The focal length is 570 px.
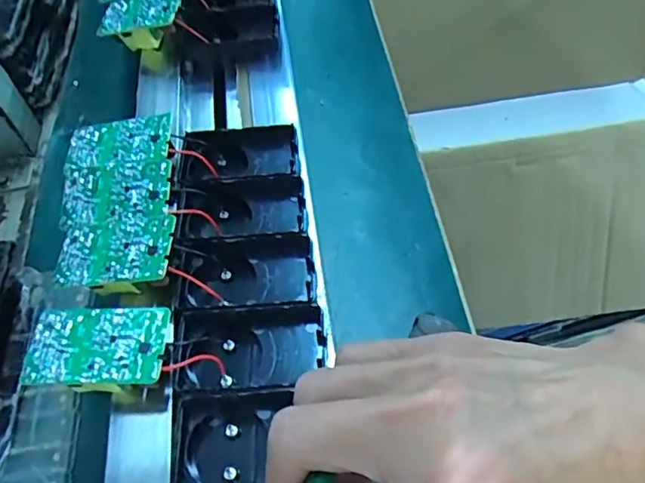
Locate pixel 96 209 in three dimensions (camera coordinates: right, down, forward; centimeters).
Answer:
(-12.4, -1.8, 31.5)

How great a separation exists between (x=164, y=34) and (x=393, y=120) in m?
0.18

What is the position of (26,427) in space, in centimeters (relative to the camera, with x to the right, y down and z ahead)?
(-16.8, 10.6, 32.6)

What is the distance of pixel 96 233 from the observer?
0.999ft

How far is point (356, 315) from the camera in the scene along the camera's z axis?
36.5cm

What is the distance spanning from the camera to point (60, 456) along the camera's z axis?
31.5cm

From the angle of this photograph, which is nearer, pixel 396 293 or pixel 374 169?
pixel 396 293

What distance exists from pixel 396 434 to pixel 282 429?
3.8cm

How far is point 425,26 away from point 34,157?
2.537 feet

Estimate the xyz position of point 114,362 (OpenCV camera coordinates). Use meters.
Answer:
(-0.094, 0.055, 0.260)

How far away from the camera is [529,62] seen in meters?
1.11

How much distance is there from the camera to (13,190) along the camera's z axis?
0.45 metres

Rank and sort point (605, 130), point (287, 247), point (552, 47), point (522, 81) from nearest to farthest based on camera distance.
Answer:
point (287, 247), point (605, 130), point (552, 47), point (522, 81)

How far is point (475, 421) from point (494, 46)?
1013mm

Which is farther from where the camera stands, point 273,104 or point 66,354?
point 273,104

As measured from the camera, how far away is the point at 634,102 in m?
0.98

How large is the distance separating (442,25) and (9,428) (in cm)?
93.6

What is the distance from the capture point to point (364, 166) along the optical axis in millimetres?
435

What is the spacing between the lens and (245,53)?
422mm

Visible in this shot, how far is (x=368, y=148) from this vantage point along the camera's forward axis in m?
0.44

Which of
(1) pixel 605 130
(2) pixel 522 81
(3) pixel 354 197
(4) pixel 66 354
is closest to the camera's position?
(4) pixel 66 354

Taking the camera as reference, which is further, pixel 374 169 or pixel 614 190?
pixel 614 190
